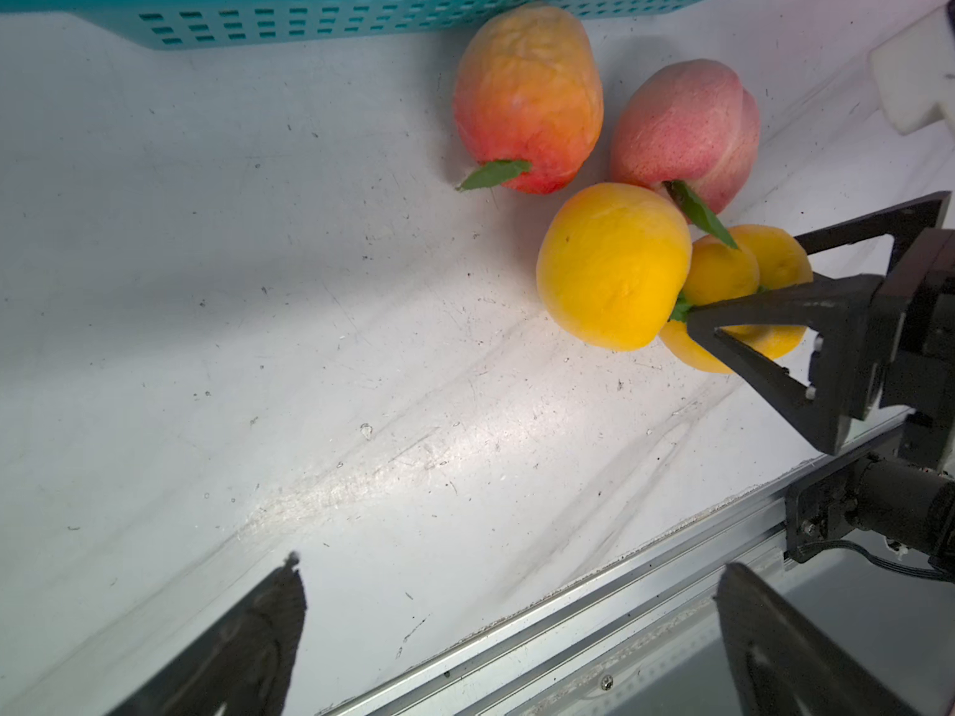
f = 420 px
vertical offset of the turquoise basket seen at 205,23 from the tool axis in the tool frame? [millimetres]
It's 115 millimetres up in the gripper's frame.
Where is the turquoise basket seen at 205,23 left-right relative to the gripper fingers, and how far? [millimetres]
About 100 millimetres left.
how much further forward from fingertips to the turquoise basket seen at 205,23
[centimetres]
I'd say 11.1 centimetres.
